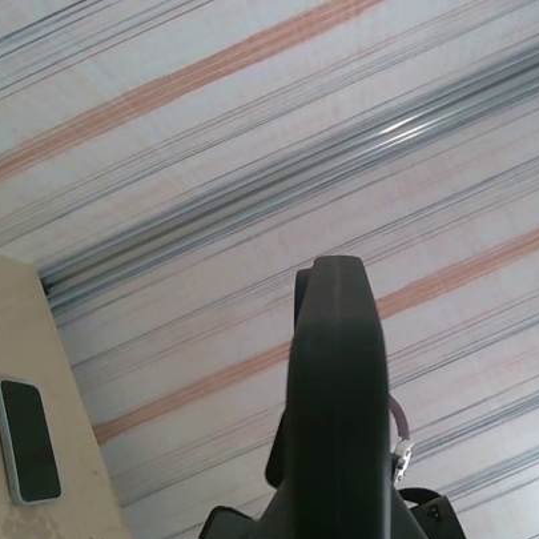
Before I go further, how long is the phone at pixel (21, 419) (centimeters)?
15.3 cm
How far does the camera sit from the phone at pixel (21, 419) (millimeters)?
611 mm
